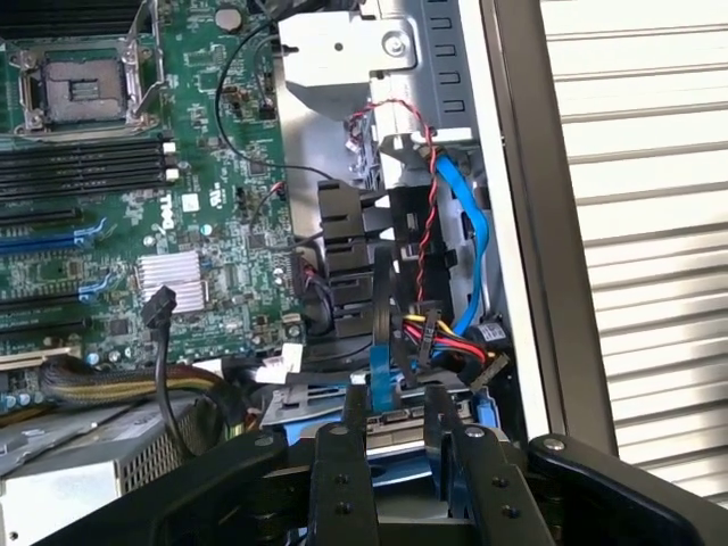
What's the camera depth reading for the point at x=536, y=324? Answer: 0.213 m.
What's the extra depth of the disk near x=398, y=423 beyond the point at x=668, y=528? Answer: 0.142 m.
Which object lies further away from the lens, the point at x=157, y=462 or the point at x=225, y=80? Answer: The point at x=225, y=80.
Which would the camera see as farther away: the point at x=486, y=231 or the point at x=90, y=367? Answer: The point at x=90, y=367.
From the camera, how far is the point at x=162, y=347? Answer: 0.256 m.
Straight-line distance, the disk near x=398, y=423 to the point at x=486, y=231? Answer: 0.104 m.
